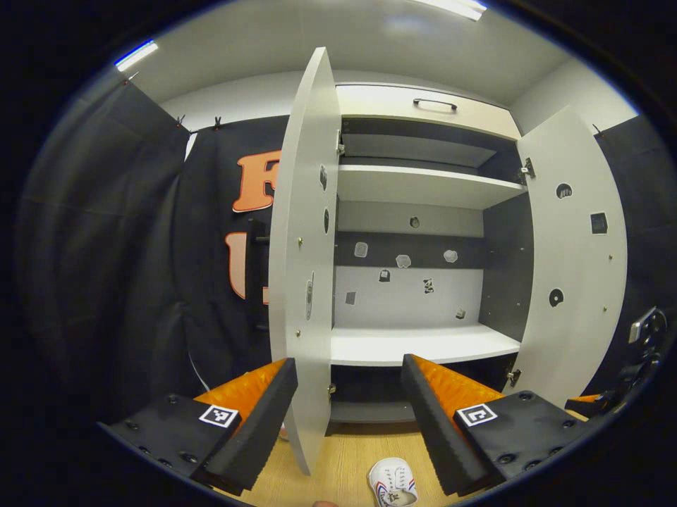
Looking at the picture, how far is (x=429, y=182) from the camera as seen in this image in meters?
0.509

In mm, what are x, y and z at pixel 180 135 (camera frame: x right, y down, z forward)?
(-917, -763, 877)

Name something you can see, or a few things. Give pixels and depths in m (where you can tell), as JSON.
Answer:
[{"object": "dark handle", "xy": [436, 101], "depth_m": 0.443}, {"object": "white shoe", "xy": [393, 482]}]

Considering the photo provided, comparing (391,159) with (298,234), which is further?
(391,159)

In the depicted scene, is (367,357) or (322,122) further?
(367,357)

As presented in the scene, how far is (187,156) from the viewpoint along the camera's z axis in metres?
0.924

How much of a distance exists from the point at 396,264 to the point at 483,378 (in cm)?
54.3

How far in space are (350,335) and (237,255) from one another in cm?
57.0

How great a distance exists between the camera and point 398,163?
72.3 cm

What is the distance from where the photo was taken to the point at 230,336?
854mm

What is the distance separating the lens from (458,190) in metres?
0.533

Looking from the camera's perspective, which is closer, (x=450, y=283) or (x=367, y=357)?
(x=367, y=357)

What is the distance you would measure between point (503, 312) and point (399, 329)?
1.096ft

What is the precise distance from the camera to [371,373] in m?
0.635

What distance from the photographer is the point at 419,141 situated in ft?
1.904

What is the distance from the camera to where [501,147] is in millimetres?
481

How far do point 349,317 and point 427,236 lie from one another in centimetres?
39.7

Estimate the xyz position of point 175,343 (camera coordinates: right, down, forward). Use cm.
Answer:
(-75.9, 46.7, 76.2)
